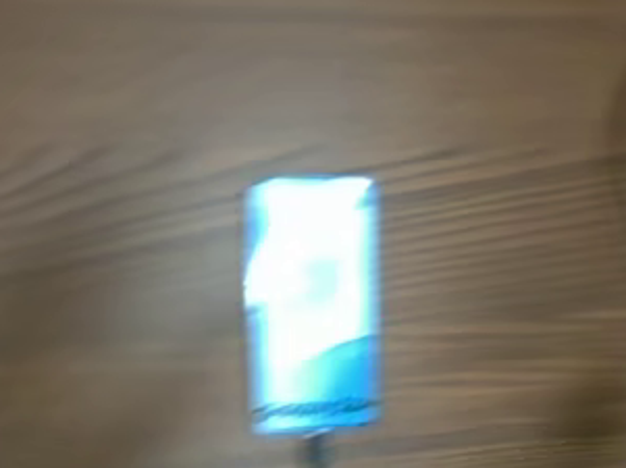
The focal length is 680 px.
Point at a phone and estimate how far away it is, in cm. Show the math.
Pixel: (308, 225)
Edge pixels: (309, 178), (314, 434)
Size in the image = √((314 − 309)² + (434 − 178)²) = 256 px
Actual size ≈ 16.1 cm
Distance = focal length × actual size / size in the image = 680 × 16.1 / 256 = 42.8 cm
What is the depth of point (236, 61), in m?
0.43
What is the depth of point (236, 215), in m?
0.42
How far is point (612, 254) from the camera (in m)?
0.49
